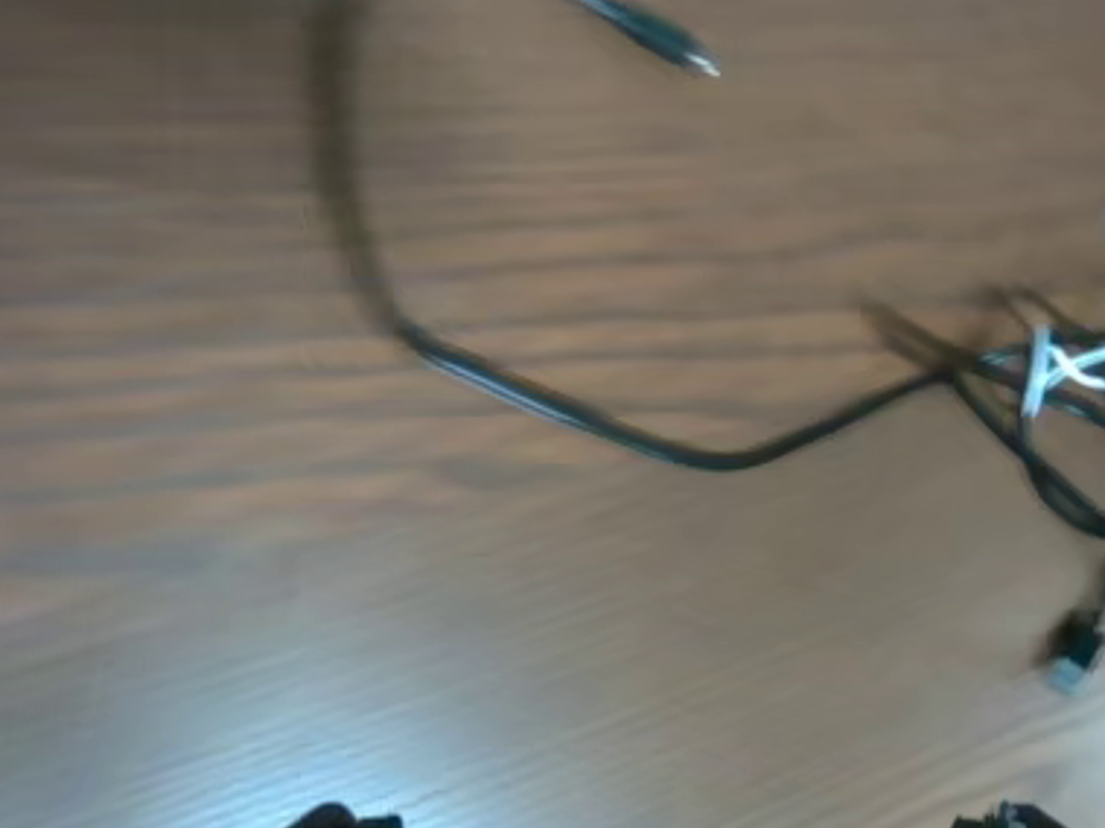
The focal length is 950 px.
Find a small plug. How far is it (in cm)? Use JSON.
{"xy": [1077, 639], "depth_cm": 40.9}
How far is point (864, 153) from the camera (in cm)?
34.6
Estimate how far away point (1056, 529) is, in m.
0.406
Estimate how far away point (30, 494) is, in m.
0.226
